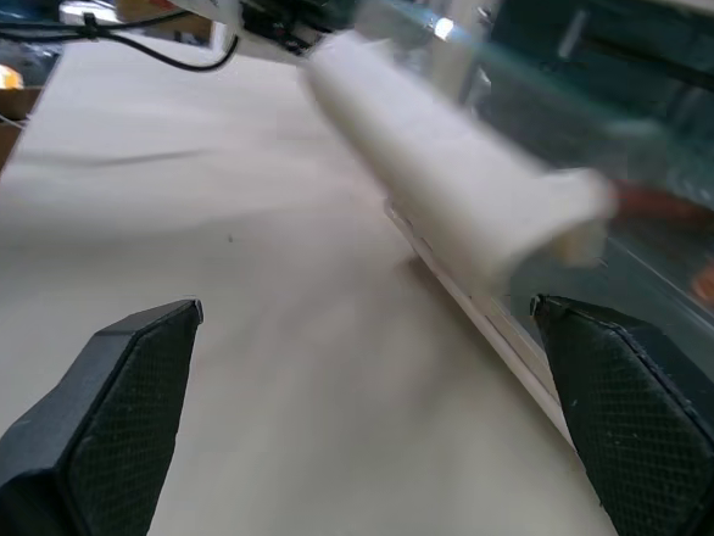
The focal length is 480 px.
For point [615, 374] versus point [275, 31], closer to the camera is point [615, 374].
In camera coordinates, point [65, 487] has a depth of 2 in.
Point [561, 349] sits 4 in from the camera.
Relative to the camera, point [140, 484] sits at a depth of 3 in.
